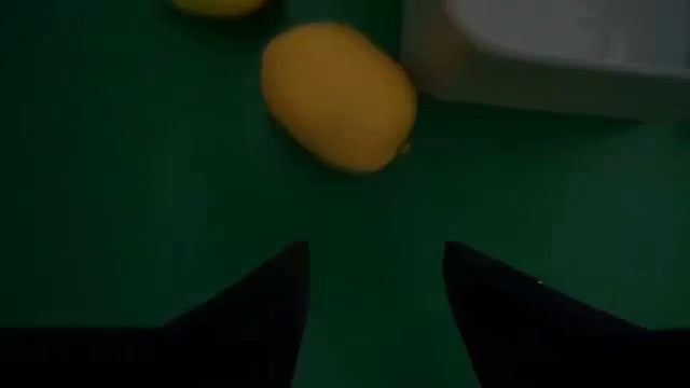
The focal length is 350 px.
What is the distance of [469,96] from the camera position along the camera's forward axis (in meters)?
0.18

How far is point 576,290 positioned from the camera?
196 millimetres

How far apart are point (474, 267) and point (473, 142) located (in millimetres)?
123

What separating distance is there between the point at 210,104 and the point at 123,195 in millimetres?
60

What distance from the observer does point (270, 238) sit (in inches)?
6.88

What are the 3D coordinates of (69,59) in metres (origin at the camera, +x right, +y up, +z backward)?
(-0.135, 0.066, -0.168)

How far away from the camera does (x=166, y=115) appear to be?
170 mm

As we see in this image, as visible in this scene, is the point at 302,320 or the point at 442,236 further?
the point at 442,236

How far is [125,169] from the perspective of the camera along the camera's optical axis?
0.546 ft

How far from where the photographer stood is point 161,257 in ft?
0.55

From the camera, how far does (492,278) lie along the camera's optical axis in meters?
0.08

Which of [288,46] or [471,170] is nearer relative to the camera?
[288,46]

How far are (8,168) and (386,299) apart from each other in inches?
7.51

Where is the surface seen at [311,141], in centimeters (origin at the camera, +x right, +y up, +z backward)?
(-1.6, 2.4, -15.5)

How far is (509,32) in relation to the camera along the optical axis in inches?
7.55

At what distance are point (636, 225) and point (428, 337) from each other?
0.14 m

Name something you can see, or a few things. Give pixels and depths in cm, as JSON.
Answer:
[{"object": "orange citrus", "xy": [340, 99], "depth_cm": 14.3}]

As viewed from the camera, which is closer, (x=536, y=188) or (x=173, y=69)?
(x=173, y=69)
